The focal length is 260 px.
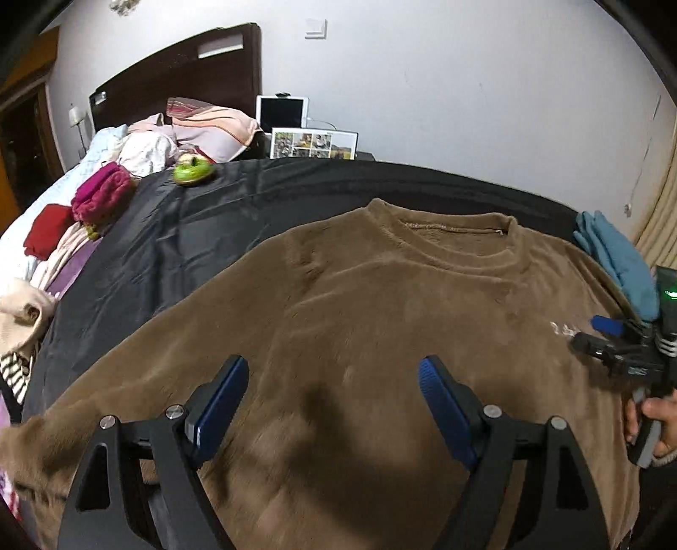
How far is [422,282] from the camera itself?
0.227 metres

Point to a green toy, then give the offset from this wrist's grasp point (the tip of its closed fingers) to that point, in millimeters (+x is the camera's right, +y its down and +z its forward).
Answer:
[193, 171], offset (-225, -224, 215)

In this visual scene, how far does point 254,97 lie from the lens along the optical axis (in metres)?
0.850

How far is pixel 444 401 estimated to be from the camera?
0.268 ft

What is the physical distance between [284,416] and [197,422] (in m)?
0.094

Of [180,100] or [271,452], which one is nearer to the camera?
[271,452]

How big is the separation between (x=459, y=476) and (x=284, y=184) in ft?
1.300

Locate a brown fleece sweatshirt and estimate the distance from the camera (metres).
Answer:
[381,322], 0.202 metres

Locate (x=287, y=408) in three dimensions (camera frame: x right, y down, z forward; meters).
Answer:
(-0.029, 0.077, 0.154)

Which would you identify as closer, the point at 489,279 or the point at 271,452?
the point at 271,452

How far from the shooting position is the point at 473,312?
0.696 feet

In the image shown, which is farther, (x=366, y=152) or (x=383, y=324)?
(x=366, y=152)

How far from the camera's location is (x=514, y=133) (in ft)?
2.193

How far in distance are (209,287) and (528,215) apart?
514 millimetres

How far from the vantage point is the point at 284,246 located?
241 millimetres

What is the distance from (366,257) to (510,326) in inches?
6.15

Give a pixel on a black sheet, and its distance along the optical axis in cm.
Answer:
(178, 237), 27.7 cm

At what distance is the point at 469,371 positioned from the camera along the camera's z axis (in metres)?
0.176

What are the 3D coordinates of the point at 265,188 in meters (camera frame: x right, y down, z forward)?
(-0.098, -0.147, 0.351)

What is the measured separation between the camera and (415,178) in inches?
15.51

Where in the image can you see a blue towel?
(618, 258)
